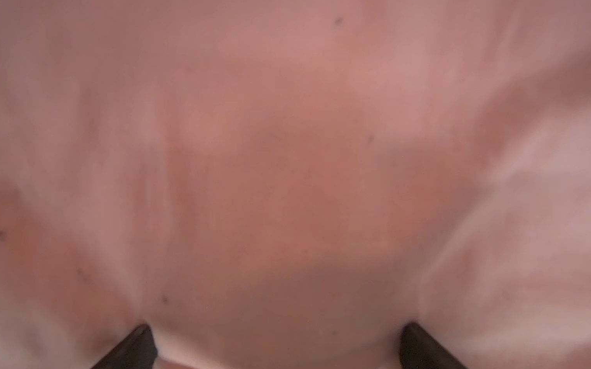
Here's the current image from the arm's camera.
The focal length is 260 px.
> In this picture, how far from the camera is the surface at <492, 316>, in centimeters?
About 9.7 centimeters.
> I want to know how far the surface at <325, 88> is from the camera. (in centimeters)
About 8.4 centimeters.
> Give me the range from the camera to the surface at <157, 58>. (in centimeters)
About 8.1 centimeters.
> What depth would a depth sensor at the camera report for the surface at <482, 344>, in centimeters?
About 9.8 centimeters.
